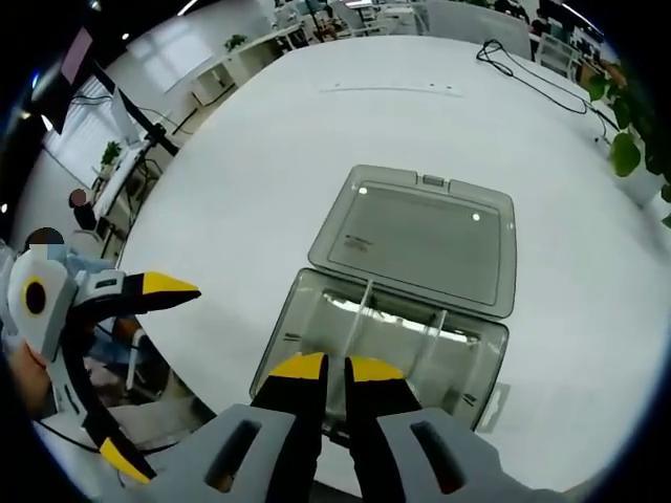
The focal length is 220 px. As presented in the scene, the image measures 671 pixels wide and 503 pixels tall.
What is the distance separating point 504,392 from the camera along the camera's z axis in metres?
0.094

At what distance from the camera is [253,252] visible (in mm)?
249

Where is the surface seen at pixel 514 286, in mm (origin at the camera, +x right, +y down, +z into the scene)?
(130, 22, 122)

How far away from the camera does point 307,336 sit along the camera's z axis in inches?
7.46

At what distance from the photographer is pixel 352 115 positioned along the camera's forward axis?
30.5 centimetres

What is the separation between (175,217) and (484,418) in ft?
1.692

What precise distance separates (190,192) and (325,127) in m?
0.291

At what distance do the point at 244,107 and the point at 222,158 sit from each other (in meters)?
0.235

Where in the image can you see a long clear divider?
[355,310]

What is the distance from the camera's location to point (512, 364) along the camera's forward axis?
12.9cm

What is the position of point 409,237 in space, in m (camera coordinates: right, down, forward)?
(0.060, -0.016, 0.176)

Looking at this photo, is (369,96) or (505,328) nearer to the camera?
(505,328)

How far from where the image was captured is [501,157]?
0.670 ft

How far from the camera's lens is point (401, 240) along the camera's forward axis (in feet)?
0.578

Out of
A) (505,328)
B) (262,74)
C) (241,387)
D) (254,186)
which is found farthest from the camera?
(262,74)

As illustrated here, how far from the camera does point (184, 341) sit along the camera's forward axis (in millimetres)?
231

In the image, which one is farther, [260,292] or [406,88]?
[406,88]

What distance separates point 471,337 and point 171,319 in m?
0.369
